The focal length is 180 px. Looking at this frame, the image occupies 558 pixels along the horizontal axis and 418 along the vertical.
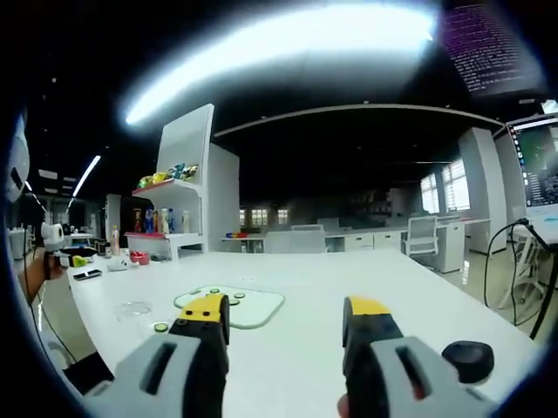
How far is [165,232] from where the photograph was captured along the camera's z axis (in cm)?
101.8

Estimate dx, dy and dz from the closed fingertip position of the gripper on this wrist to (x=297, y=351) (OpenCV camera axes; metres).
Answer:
(0.004, 0.176, 0.107)

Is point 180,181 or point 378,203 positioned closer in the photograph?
point 180,181

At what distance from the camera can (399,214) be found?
12.476 ft

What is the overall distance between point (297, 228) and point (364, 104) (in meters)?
2.07

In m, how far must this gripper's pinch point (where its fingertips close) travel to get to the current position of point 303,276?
0.59

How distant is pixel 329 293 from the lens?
48.0 centimetres

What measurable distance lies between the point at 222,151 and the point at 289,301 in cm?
384.7

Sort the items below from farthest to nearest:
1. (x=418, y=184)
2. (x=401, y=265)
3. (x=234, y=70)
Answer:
(x=418, y=184)
(x=234, y=70)
(x=401, y=265)

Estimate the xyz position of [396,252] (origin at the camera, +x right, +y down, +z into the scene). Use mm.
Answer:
(615, 243, 905)

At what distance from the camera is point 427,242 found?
1923mm

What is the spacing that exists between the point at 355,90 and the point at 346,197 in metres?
2.46

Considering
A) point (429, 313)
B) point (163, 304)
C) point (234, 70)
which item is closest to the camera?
point (429, 313)

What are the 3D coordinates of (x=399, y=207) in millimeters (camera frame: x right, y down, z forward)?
(2655, -47, 3831)

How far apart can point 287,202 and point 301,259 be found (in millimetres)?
3400

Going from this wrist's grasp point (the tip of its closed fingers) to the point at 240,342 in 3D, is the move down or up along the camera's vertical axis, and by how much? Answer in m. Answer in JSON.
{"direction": "down", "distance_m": 0.183}

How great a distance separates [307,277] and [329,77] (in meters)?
2.56

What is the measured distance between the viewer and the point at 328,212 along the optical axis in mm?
4158

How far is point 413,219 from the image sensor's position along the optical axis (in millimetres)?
1972

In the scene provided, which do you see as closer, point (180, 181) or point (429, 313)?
point (429, 313)

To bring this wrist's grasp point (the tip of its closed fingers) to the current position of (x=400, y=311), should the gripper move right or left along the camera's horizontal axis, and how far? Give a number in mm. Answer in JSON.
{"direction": "right", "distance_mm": 234}

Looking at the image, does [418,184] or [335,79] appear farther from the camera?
[418,184]

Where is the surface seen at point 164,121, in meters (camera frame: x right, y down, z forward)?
(-2.251, -1.601, 2.489)

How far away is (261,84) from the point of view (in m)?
2.18

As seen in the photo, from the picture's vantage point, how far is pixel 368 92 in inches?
87.11

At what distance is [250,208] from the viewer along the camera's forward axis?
450.2cm

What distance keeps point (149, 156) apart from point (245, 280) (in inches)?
181.34
